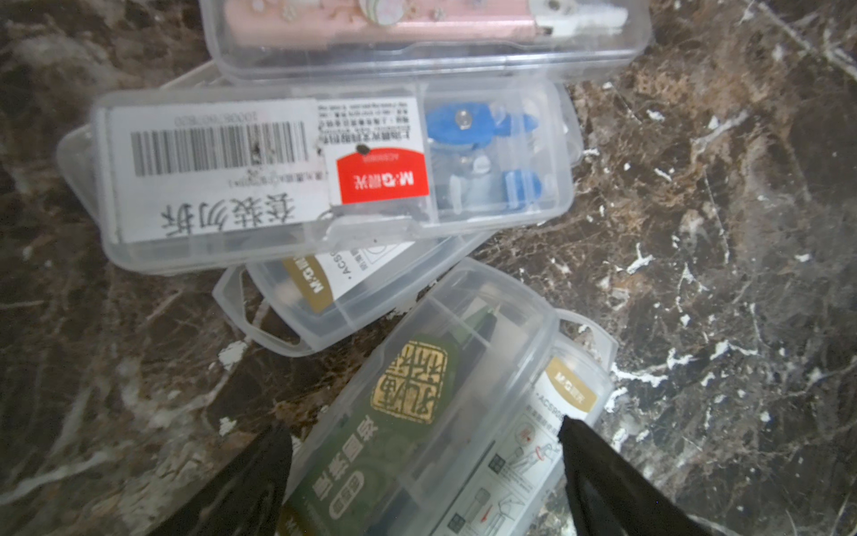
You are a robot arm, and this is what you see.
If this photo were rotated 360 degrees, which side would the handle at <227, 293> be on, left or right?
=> left
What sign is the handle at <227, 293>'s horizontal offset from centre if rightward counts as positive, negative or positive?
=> negative
